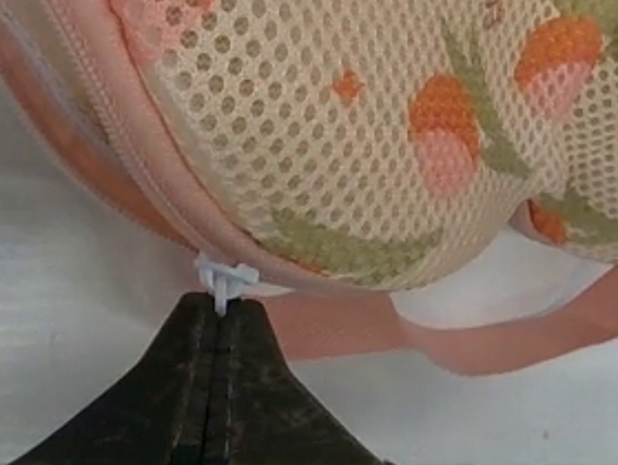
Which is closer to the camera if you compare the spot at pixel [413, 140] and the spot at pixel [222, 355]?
The spot at pixel [222, 355] is closer to the camera.
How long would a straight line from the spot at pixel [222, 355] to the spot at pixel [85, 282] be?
~91 millimetres
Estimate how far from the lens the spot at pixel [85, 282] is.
194 millimetres from the camera.
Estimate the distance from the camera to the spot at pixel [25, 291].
Approximately 187 millimetres.
